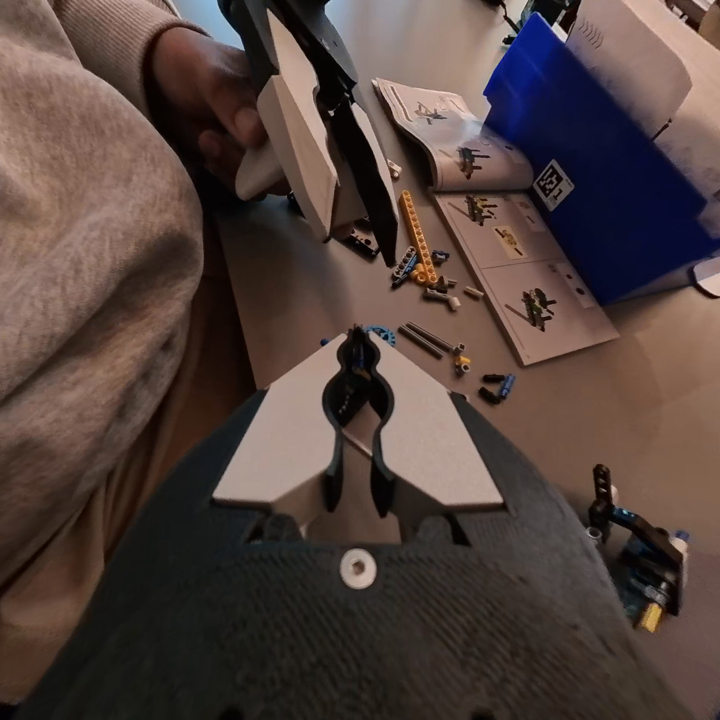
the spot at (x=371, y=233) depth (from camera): 10 inches
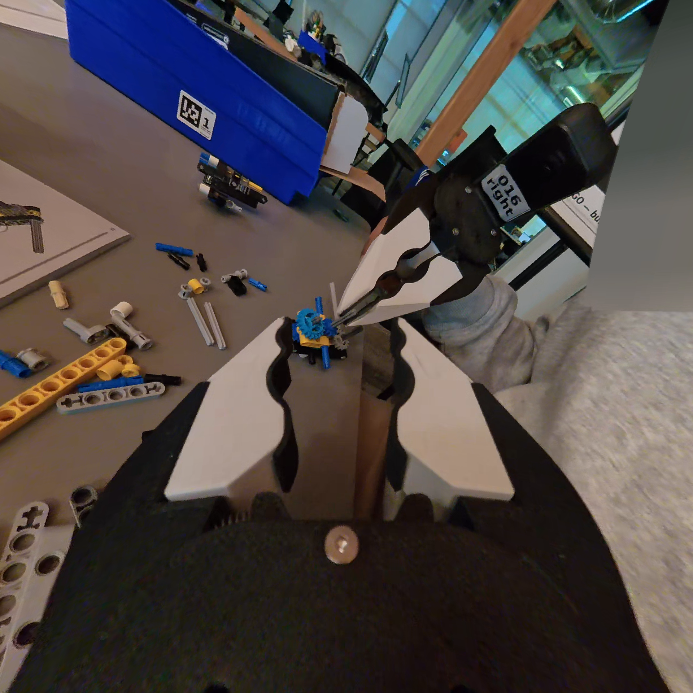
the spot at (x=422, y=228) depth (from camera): 8 inches
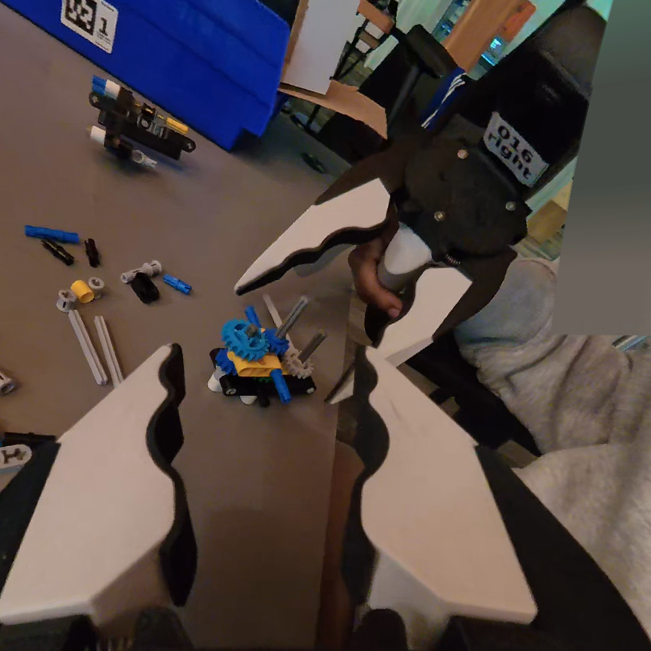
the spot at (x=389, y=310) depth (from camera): 12 inches
